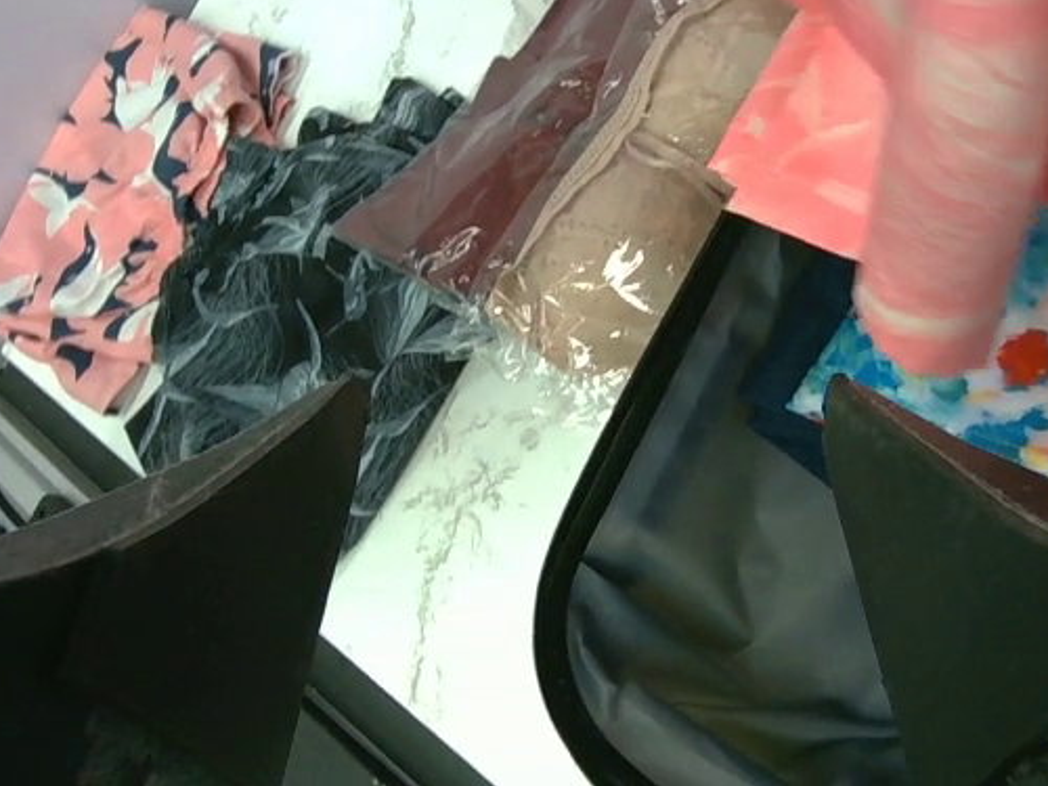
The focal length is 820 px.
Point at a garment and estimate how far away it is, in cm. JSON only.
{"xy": [126, 175], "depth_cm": 66.4}
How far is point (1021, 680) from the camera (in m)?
0.081
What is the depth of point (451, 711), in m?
0.457
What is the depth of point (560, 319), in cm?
44.7
